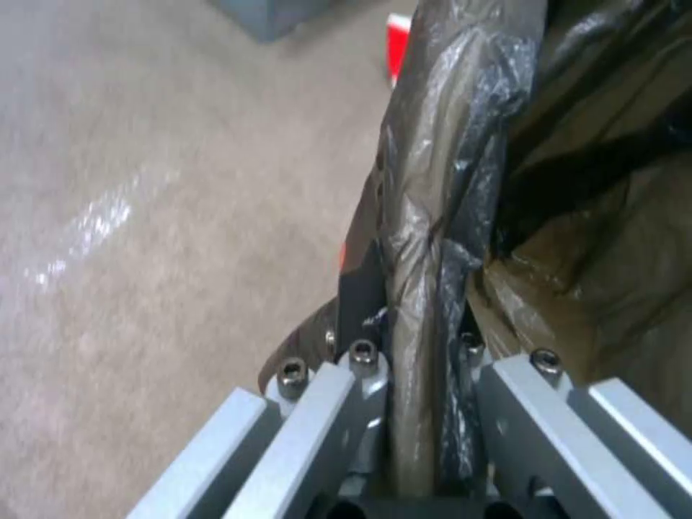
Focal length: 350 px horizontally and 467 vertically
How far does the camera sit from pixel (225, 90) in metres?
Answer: 0.632 m
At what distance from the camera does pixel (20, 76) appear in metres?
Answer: 0.518 m
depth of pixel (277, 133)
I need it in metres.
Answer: 0.618 m
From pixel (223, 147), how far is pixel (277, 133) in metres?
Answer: 0.098 m
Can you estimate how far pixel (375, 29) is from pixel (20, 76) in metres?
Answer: 0.708 m
